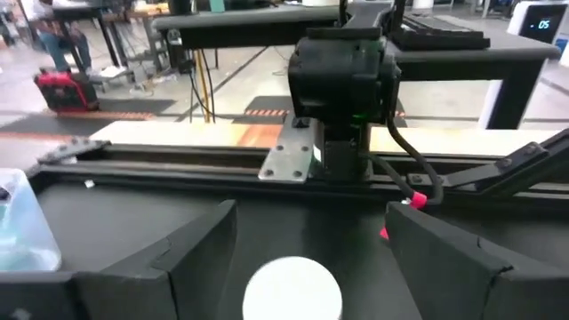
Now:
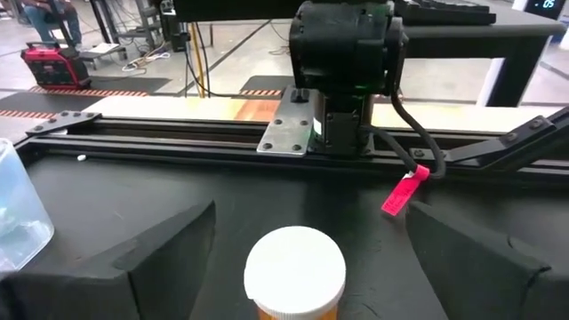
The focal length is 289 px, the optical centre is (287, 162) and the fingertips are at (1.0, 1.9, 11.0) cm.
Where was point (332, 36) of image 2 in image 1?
[328, 71]
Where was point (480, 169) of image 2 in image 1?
[478, 194]
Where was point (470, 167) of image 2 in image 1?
[468, 192]
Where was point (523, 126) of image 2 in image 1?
[517, 152]
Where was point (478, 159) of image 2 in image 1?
[475, 184]
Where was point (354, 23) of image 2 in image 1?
[348, 59]
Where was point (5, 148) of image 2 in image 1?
[19, 180]
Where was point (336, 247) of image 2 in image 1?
[331, 277]
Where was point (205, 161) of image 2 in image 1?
[209, 187]
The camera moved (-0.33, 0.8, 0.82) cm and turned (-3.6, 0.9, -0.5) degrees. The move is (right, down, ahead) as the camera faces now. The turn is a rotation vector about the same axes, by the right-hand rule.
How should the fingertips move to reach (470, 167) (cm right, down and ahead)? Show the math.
Same point in image 1: (468, 192)
Lens distortion: small
Corrected for the turn = (468, 192) rotated by (3.6, -0.9, 0.5) degrees = (461, 175)
Parallax in x = 461 - 470 = -9 px, too small to triangulate
Depth by eye ~ 25.6 cm
Right of the camera ~ 16.5 cm
Down from the camera ~ 0.4 cm
Offset = (right, down, depth) - fingertips = (16.5, 0.4, 25.6) - (1.0, 1.9, 11.0) = (15.5, -1.5, 14.6) cm
Between the fingers? no
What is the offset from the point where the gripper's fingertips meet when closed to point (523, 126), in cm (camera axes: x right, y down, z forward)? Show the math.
Same point in image 1: (517, 152)
Lens distortion: small
Corrected for the turn = (517, 152) rotated by (3.6, -0.9, 0.5) degrees = (511, 136)
Parallax in x = 511 - 523 = -12 px
Pixels from centre = 511 - 287 = 224 px
Depth = (focal length * move right - pixels from centre * move ahead) / parallax = (289 * (-0.33) - 224 * 0.82) / (-12) = (-95.37 - 183.68) / (-12) = -279.05 / (-12) = 23.3 cm
Right of the camera ~ 19.3 cm
Down from the camera ~ -2.9 cm
Offset = (right, down, depth) - fingertips = (19.3, -2.9, 23.3) - (1.0, 1.9, 11.0) = (18.3, -4.8, 12.3) cm
Between the fingers? no
